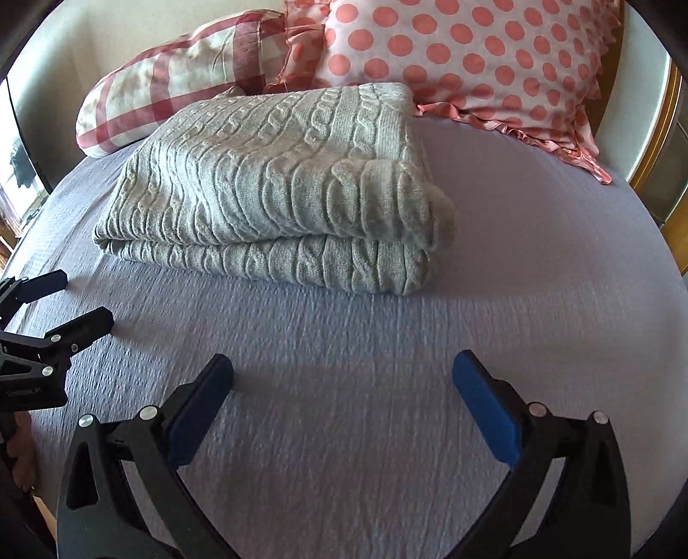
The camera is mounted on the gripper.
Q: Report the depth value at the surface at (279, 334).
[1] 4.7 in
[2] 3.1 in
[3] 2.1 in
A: [1]
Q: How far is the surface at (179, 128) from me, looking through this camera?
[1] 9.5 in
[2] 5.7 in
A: [2]
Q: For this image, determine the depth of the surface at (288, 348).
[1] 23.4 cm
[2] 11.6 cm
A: [2]
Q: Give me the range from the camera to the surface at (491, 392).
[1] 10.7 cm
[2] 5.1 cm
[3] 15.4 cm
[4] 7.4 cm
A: [4]
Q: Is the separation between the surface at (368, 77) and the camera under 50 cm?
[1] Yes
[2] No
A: [1]
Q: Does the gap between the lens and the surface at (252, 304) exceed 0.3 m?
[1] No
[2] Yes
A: [1]
